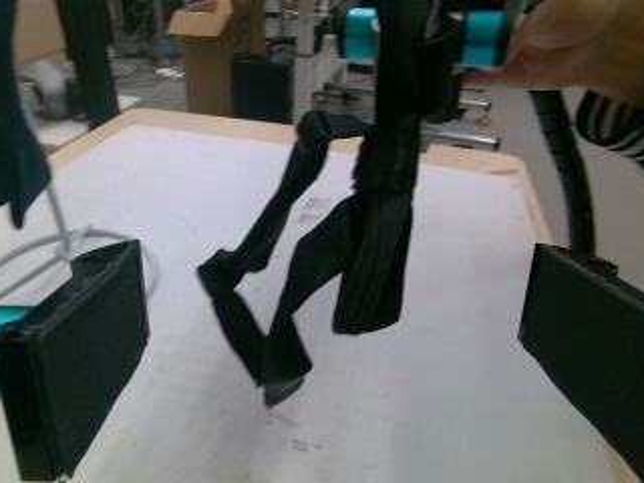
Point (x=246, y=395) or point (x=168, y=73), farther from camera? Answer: point (x=168, y=73)
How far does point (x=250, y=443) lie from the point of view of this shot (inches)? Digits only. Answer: 9.2
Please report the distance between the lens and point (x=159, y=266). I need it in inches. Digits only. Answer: 13.7
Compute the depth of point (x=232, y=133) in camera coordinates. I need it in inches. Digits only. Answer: 24.0
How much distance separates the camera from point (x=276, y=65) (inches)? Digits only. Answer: 80.0
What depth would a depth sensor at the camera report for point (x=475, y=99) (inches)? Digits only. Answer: 102.4
